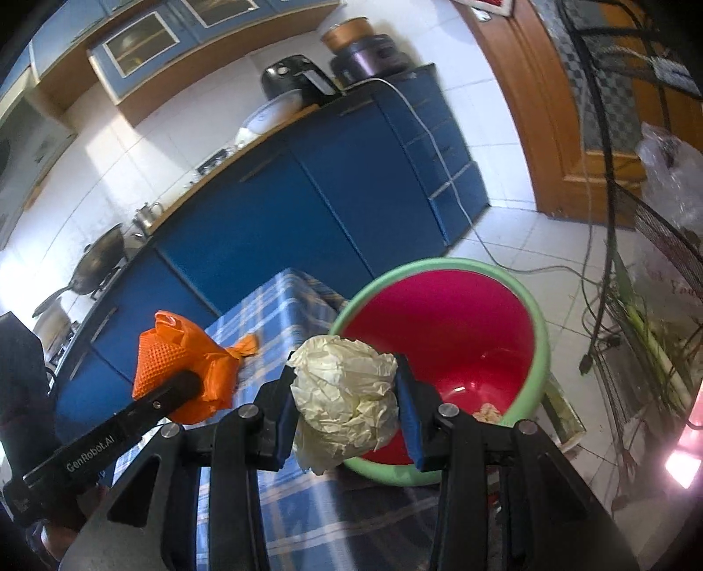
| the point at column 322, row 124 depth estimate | 72.2cm |
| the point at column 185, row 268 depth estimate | 64.1cm |
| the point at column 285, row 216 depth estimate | 75.3cm |
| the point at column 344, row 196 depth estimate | 83.3cm |
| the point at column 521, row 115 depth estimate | 68.8cm |
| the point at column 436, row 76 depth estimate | 86.2cm |
